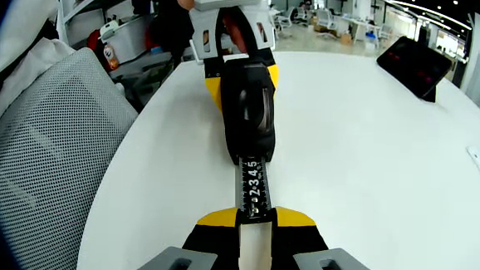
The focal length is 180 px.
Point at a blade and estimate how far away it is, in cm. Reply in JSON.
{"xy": [255, 208], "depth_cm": 11.6}
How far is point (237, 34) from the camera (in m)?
0.20
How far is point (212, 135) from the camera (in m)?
0.22
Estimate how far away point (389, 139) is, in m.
0.19
